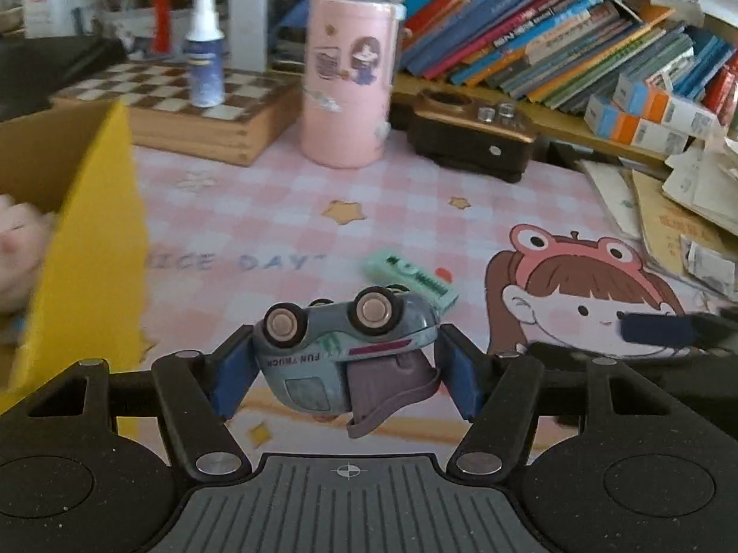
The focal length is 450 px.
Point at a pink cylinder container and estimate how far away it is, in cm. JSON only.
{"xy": [353, 29], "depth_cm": 34.8}
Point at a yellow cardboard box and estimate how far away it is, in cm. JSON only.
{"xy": [62, 161], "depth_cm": 24.9}
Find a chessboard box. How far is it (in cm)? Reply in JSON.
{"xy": [221, 137], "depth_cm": 40.0}
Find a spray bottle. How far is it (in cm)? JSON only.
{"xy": [204, 40], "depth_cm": 36.8}
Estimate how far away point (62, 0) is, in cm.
57.9
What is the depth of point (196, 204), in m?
0.360
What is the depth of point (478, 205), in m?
0.400
